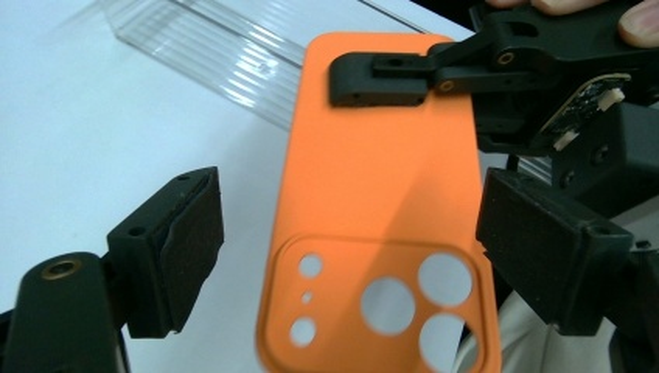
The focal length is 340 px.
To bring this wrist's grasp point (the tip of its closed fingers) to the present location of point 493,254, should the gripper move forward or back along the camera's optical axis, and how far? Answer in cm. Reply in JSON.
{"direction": "back", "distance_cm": 2.4}

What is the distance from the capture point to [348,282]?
11.0 centimetres

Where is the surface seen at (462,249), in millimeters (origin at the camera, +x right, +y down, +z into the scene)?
(46, 22, 116)

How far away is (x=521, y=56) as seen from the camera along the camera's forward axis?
0.12m

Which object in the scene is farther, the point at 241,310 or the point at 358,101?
the point at 241,310

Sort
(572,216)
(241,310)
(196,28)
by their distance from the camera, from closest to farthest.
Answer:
(572,216), (241,310), (196,28)

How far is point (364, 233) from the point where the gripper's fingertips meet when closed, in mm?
15

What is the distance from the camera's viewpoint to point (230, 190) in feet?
0.83

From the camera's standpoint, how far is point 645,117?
0.12 m

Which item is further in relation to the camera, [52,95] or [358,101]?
[52,95]

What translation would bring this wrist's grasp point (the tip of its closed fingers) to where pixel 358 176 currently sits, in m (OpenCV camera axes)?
(0.001, -0.006, 0.015)

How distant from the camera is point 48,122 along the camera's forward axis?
0.25m

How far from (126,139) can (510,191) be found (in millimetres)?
264

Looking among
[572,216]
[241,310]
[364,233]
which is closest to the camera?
[572,216]

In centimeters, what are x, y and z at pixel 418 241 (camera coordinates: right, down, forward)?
(3.1, 1.9, 11.6)

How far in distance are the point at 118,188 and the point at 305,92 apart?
0.17 m

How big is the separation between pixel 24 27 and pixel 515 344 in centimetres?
49.3

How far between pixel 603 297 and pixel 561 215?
1.7 centimetres

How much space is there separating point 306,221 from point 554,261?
73mm

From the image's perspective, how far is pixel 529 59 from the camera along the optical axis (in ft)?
0.41

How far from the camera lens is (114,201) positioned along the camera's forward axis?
23.1 cm

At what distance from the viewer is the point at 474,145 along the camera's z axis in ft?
0.44

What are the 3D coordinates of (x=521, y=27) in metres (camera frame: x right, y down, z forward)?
(0.072, -0.060, 0.126)

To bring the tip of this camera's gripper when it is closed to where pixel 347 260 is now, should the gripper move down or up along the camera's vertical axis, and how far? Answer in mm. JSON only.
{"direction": "down", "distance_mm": 23}

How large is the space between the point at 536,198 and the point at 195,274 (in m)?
0.08

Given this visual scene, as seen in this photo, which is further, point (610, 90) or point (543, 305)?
point (610, 90)

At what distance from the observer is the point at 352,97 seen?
13.8 cm
